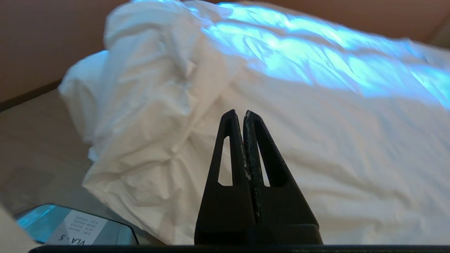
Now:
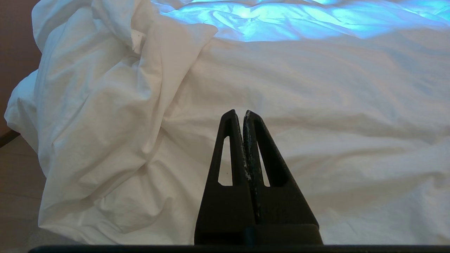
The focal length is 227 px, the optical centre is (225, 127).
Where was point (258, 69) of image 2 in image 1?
[272, 108]
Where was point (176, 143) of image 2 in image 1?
[196, 149]
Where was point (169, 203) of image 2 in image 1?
[179, 192]
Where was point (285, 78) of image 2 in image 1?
[290, 120]
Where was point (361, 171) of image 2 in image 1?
[325, 206]
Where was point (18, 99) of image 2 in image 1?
[76, 78]
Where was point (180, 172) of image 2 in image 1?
[193, 171]
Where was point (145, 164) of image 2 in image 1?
[169, 159]
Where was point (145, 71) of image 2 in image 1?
[189, 93]
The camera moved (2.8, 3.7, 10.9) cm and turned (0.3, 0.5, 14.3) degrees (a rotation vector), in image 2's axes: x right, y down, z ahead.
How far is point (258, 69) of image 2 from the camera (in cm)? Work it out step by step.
Same point in image 1: (272, 108)
Lens distortion: small
Corrected for the turn = (272, 108) rotated by (-0.3, -0.5, -14.3) degrees = (264, 98)
Parallax in y = 98 - 69 = 29 px
Pixels from centre = 98 - 127 = -29 px
Depth = (focal length * move down - pixels from centre * move ahead) / parallax = (227 * 3.7 - (-29) * 10.9) / 29 = (839.9 - (-316.1)) / 29 = 1156 / 29 = 39.9 cm
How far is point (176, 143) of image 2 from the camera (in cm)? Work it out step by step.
Same point in image 1: (196, 149)
Lens distortion: small
Corrected for the turn = (196, 149) rotated by (-0.3, -0.5, -14.3) degrees = (200, 157)
Parallax in x = 200 - 176 = 24 px
Pixels from centre = 200 - 225 = -25 px
Depth = (focal length * move right - pixels from centre * move ahead) / parallax = (227 * 2.8 - (-25) * 10.9) / 24 = (635.6 - (-272.5)) / 24 = 908.1 / 24 = 37.8 cm
